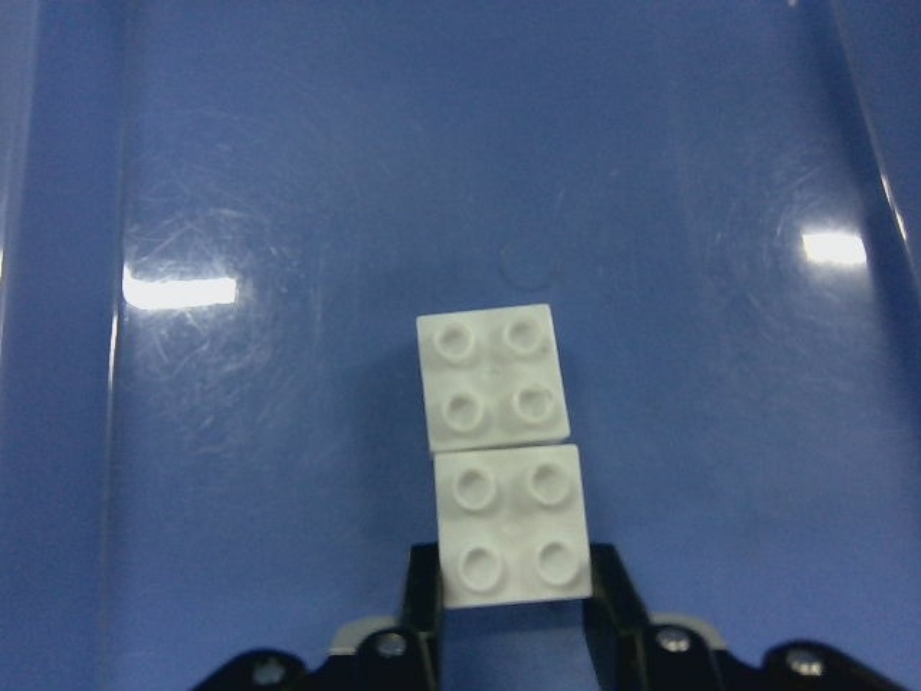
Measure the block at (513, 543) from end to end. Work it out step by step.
True span ≈ 3.1 cm
Edge pixels: (505, 449), (518, 600)
Span in pixels = √((518 − 505)² + (600 − 449)²) = 152 px
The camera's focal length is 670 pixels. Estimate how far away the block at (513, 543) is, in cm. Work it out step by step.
Distance from the camera = focal length × true span ÷ span in pixels = 670 × 3.1 ÷ 152 = 13.7 cm
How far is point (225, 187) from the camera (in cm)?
18.5
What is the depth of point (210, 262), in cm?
17.9
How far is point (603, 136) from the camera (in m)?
0.195
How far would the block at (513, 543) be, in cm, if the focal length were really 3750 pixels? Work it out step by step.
Distance from the camera = focal length × true span ÷ span in pixels = 3750 × 3.1 ÷ 152 = 76.5 cm
